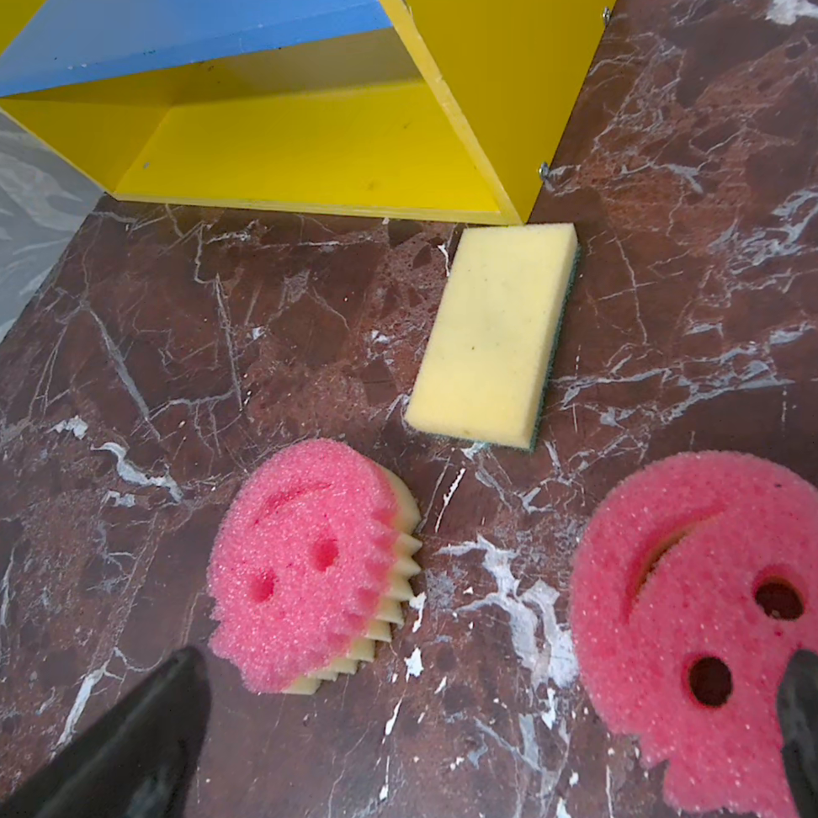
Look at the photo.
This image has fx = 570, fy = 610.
Input: Pick the item nearer the photo's left edge: the yellow sponge at pixel (496, 340) or the pink smiley sponge at pixel (302, 567)?
Output: the pink smiley sponge
Input: On the horizontal interval spanning the centers of the yellow sponge at pixel (496, 340) and the pink smiley sponge at pixel (302, 567), which end, left or right, is the pink smiley sponge at pixel (302, 567) at?
Output: left
